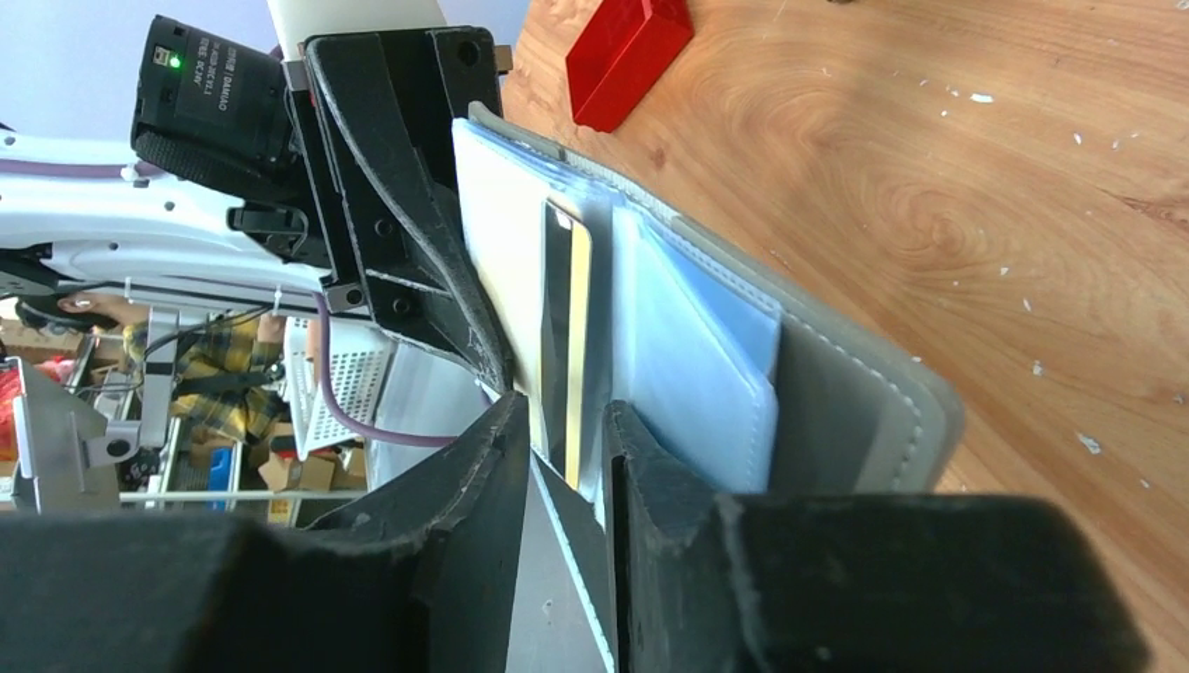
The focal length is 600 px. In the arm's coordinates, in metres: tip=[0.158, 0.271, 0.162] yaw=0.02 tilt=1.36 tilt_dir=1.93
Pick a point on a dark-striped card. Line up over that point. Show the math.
Dark-striped card: pixel (567, 323)
Spot straight below the gripper: (582, 407)
Error right in the picture: about 0.011 m, after correcting for the viewing angle (in raw pixels, the point is left of the landing spot)
Error up in the picture: about 0.017 m
Picture right, in the arm's axes = (cos(yaw), sin(yaw)) = (cos(0.02), sin(0.02)) = (1.000, 0.020)
Picture up, in the arm's axes = (-sin(yaw), cos(yaw)) = (-0.020, 1.000)
Move = error right * picture right + error up * picture up = 0.011 * (1.000, 0.020) + 0.017 * (-0.020, 1.000) = (0.011, 0.017) m
New position = tip + move = (0.158, 0.271) + (0.011, 0.017) = (0.169, 0.288) m
Length of the move = sqrt(0.011^2 + 0.017^2) = 0.02025 m
Lined up already (within 0.02 m)? 0.02025 >= 0.02, so no
